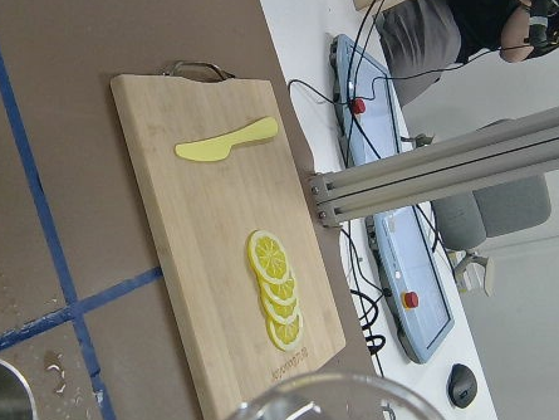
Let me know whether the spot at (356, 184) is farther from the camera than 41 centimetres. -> yes
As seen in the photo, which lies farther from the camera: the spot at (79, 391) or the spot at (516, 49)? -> the spot at (516, 49)
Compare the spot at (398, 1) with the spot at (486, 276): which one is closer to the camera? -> the spot at (398, 1)
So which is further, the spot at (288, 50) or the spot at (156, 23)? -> the spot at (288, 50)
